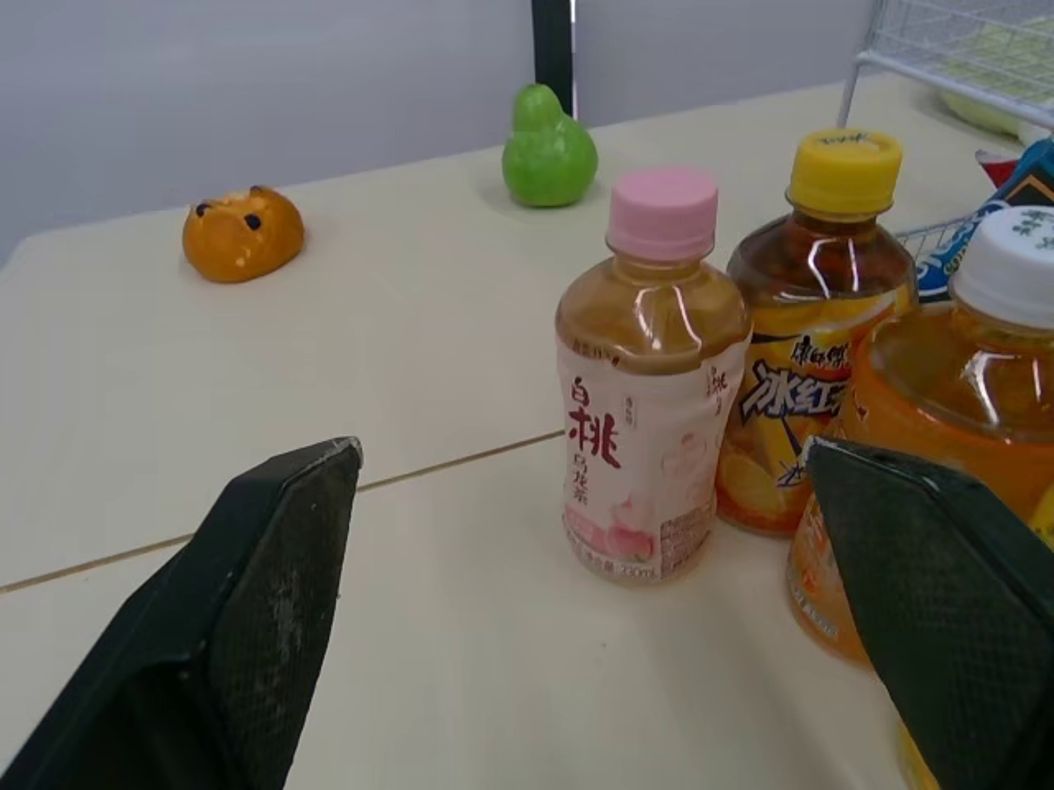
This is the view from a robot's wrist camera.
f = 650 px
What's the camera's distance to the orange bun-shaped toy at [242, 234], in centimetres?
Roughly 44.7 centimetres.
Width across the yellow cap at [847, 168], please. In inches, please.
Roughly 1.1 inches.
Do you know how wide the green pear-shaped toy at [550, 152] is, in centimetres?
Roughly 6.8 centimetres.
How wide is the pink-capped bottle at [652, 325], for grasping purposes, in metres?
Roughly 0.056 metres.
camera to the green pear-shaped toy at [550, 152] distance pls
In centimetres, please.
Roughly 48.6 centimetres.
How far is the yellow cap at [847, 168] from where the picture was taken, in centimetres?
Roughly 18.5 centimetres.
